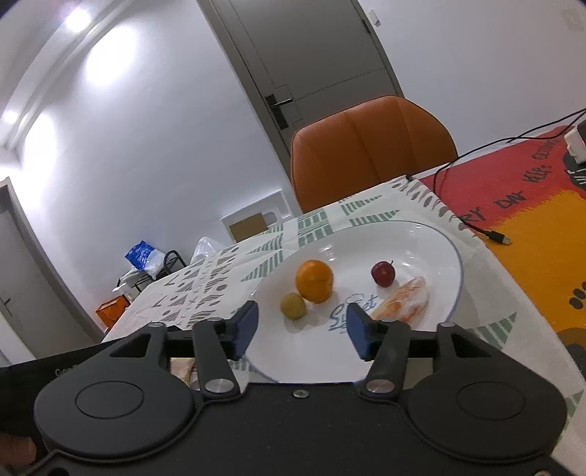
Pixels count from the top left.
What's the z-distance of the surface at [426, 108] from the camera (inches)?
49.6 in

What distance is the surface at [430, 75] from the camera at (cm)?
102.7 cm

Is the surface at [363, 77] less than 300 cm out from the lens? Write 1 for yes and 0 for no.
1

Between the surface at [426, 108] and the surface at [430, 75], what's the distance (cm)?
25.2 cm

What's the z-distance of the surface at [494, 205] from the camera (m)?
0.289 m

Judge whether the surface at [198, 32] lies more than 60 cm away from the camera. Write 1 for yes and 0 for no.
1

